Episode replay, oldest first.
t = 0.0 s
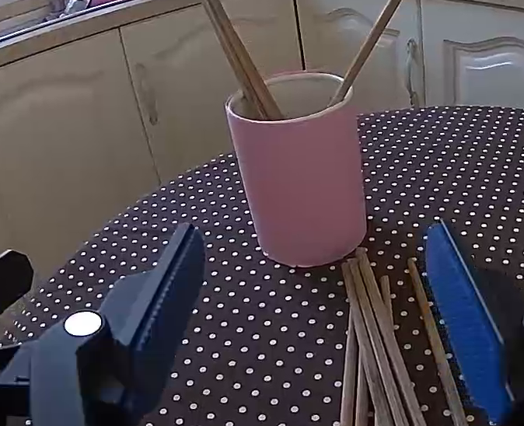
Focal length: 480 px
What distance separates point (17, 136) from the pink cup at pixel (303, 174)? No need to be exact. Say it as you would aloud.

thirty-two inches

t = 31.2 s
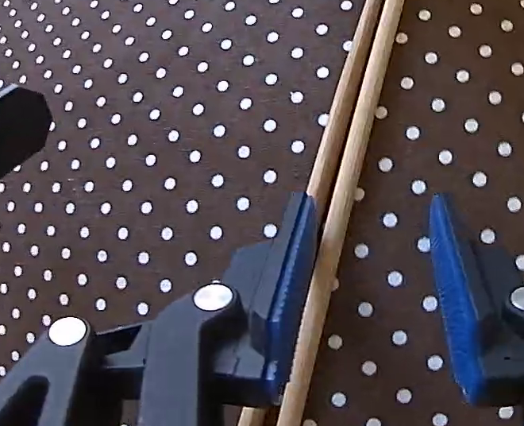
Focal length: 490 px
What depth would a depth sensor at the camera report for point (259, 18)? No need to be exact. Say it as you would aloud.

six inches

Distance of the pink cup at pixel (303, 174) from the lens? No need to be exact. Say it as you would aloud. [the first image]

eleven inches

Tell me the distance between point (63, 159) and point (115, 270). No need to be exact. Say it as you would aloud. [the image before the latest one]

twenty-eight inches

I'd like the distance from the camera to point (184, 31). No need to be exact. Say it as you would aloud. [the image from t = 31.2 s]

seven inches

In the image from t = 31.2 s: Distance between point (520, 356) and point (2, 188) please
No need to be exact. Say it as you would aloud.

seven inches

